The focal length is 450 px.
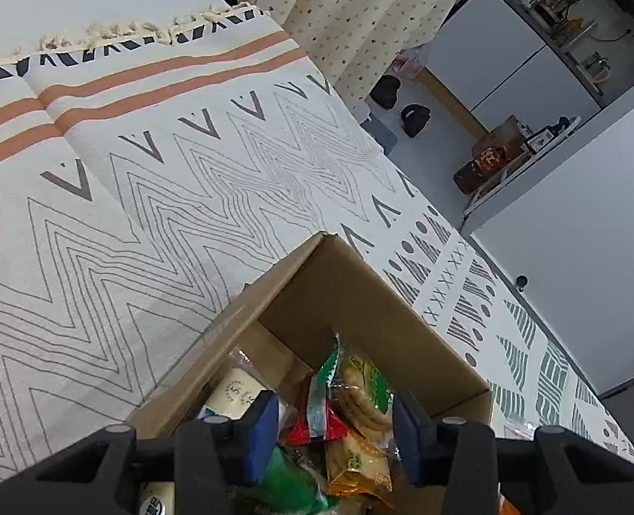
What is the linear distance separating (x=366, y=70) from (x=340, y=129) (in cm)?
31.2

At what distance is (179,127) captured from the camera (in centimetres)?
40.4

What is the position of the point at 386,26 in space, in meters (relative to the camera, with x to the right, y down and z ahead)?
(0.119, -0.417, 0.721)

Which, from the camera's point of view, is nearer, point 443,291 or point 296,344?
point 296,344

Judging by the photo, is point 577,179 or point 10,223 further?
point 577,179

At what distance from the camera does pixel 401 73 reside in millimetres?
2308

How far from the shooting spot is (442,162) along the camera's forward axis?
1.955m

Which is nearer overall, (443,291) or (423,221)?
(443,291)

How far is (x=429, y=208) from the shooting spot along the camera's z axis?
58.3 cm

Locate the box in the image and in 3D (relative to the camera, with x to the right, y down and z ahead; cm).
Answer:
(373, 314), at (3.5, 3.5, 27.7)

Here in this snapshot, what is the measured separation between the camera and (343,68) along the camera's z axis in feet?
2.410

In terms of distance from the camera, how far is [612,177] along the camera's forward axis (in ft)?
4.003

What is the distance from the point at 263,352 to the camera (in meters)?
0.300

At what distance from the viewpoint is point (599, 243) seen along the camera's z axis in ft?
4.376

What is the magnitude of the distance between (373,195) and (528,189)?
1.103m

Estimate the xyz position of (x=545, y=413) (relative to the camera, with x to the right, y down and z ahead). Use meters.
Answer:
(0.291, 0.195, 0.492)

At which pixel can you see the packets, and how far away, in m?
[355,410], 0.250 m

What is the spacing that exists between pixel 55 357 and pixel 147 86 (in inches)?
11.57

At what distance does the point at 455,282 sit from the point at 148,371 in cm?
39.0
